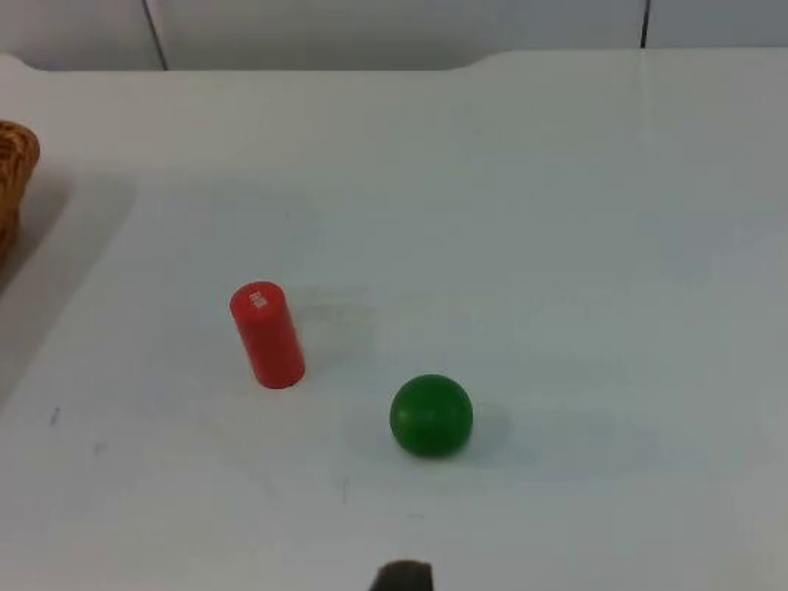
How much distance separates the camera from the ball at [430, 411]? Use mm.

453 millimeters

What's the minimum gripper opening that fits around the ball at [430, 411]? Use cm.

4.2 centimeters

